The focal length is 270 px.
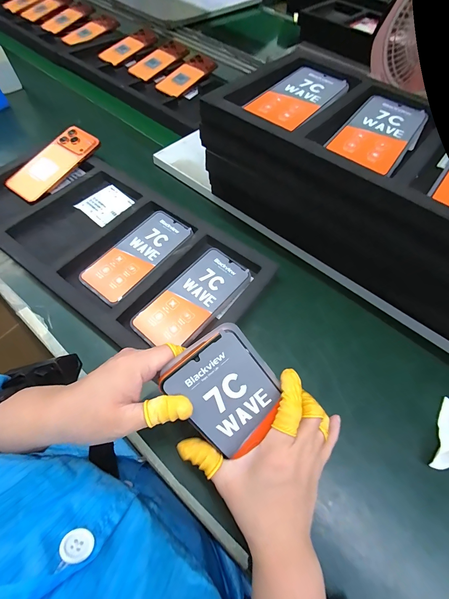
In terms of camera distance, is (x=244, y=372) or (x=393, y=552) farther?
(x=393, y=552)

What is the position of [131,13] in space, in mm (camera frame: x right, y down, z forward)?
(-298, -913, 871)

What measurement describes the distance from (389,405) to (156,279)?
0.34 m

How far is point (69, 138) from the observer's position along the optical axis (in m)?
0.49

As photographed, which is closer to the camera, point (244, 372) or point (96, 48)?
point (244, 372)

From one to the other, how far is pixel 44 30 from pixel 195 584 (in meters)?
1.24

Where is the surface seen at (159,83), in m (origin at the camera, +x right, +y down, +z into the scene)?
(-0.160, -0.531, 0.672)

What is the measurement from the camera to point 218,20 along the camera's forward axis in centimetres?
96.2

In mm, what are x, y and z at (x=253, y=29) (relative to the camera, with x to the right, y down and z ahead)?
(108, -1017, 1026)

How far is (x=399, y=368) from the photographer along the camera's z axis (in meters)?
0.35

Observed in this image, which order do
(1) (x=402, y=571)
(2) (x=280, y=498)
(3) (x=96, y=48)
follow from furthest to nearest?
(3) (x=96, y=48) → (1) (x=402, y=571) → (2) (x=280, y=498)

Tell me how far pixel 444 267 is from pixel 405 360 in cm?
13.8

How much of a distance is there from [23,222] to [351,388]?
52.2cm

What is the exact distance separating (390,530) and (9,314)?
3.082 feet

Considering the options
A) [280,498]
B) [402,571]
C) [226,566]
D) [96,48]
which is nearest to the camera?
[280,498]

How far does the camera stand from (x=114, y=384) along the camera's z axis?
0.675 feet

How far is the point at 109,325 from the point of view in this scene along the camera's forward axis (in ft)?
1.11

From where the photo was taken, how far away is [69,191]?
1.494 ft

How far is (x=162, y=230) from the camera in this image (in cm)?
42.4

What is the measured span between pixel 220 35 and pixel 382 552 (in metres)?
1.42

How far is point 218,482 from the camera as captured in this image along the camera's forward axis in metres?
0.22

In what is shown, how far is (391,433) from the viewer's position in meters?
0.32

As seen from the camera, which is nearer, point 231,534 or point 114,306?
point 231,534
